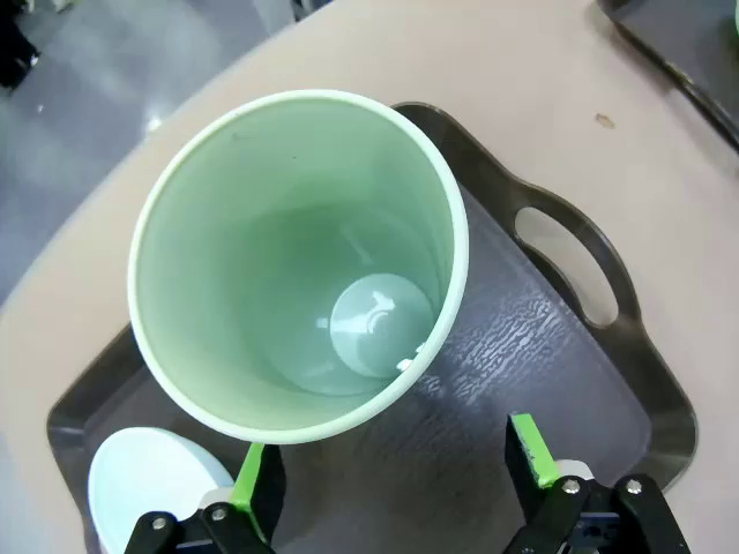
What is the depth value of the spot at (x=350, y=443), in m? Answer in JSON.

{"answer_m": 0.231}

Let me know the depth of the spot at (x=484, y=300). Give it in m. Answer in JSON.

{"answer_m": 0.241}

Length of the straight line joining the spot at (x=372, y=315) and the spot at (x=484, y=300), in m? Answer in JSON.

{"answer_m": 0.069}

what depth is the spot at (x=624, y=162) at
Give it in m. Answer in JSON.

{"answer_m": 0.254}

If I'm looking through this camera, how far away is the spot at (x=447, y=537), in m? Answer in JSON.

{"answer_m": 0.215}

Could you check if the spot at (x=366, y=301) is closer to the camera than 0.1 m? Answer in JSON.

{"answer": false}

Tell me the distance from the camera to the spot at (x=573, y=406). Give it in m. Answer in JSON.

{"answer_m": 0.223}

